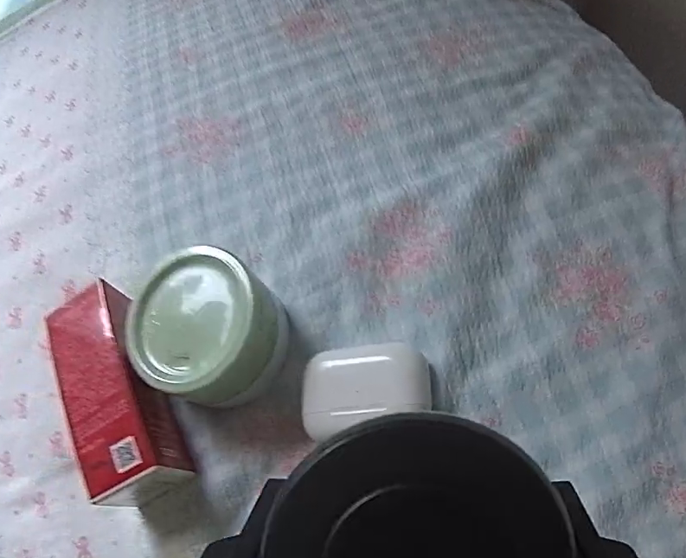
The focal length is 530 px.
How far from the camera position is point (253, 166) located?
12.11 inches

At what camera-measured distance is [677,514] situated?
17.9 centimetres

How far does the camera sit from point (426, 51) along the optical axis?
1.085 ft

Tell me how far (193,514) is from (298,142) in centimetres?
21.3

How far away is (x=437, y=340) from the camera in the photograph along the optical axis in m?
0.24

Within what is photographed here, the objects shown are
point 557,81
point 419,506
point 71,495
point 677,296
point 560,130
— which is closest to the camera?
point 419,506

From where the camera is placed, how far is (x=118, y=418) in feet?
0.72

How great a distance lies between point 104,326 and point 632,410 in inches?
9.86

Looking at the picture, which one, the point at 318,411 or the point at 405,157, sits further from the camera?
the point at 405,157

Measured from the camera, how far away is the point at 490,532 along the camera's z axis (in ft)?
0.23

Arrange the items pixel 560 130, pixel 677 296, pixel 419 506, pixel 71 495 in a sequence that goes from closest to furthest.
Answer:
pixel 419 506
pixel 677 296
pixel 71 495
pixel 560 130

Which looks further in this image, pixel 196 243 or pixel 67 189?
pixel 67 189

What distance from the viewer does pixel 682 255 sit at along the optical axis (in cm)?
23.1

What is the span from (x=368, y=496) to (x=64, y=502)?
25.1 centimetres

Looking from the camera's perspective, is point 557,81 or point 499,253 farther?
point 557,81

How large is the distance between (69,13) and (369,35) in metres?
0.36

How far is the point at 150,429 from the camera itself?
0.22 meters

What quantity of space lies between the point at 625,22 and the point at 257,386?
0.55 meters

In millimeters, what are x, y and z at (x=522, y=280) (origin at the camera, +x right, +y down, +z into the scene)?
(85, 0, 242)

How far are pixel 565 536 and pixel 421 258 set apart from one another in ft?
0.63

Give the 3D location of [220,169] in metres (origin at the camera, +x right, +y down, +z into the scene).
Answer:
(-0.075, -0.067, 0.312)

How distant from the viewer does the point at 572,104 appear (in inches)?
11.45

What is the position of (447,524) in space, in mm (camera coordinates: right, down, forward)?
(15, 36, 70)
